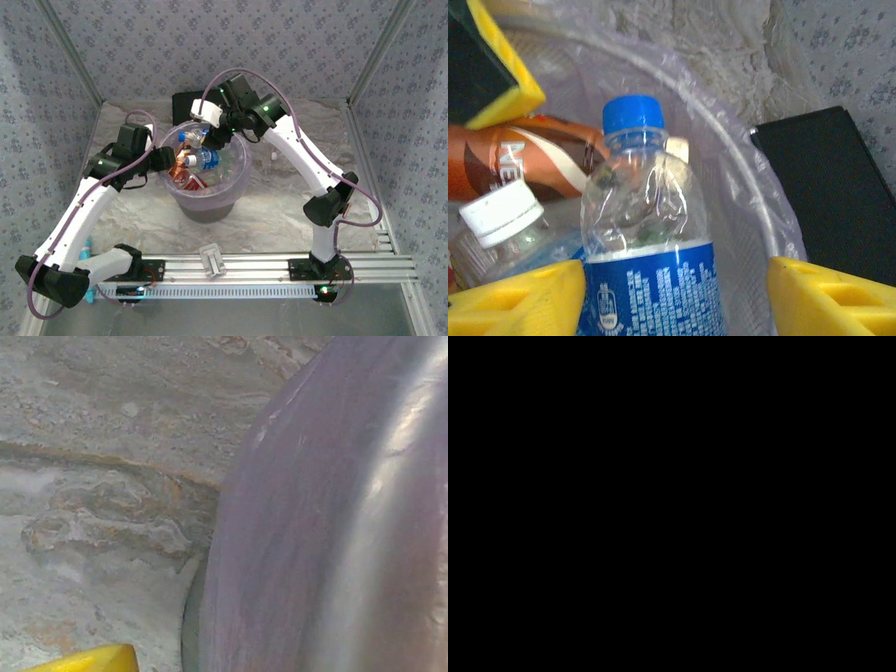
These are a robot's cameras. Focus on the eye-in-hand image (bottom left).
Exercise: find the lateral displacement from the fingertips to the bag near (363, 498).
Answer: Right by 10 millimetres.
